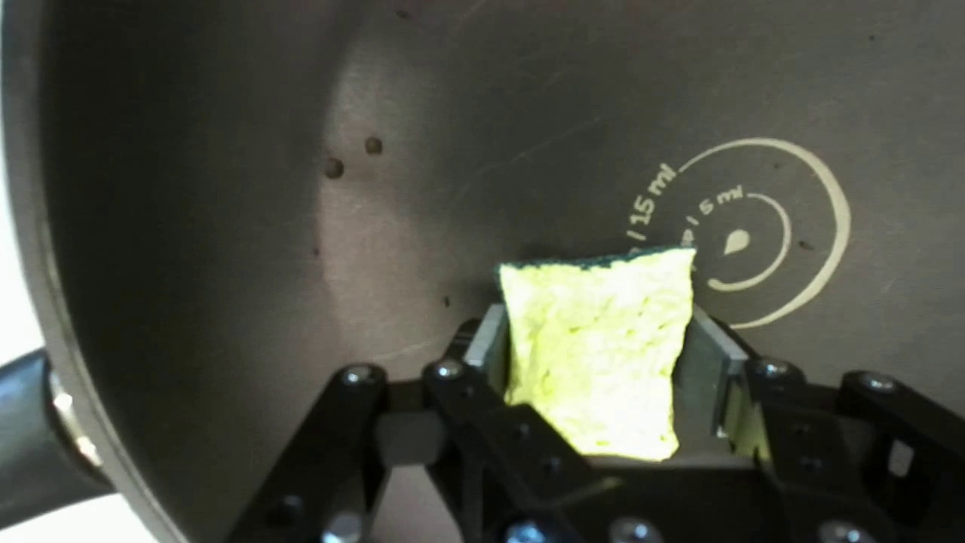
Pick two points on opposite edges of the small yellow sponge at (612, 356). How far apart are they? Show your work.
Physical span ≈ 4.6 cm
Opposite edges: (510, 363), (680, 353)
Span in pixels = √((680 − 510)² + (363 − 353)²) = 170 px
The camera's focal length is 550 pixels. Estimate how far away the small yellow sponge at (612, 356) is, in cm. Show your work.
Distance = focal length × physical span ÷ span in pixels = 550 × 4.6 ÷ 170 = 14.9 cm
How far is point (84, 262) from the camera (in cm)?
12.8
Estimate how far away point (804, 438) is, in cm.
9.0
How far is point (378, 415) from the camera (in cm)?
11.0
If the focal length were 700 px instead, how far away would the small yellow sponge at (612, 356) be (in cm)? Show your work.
Distance = focal length × physical span ÷ span in pixels = 700 × 4.6 ÷ 170 = 18.9 cm
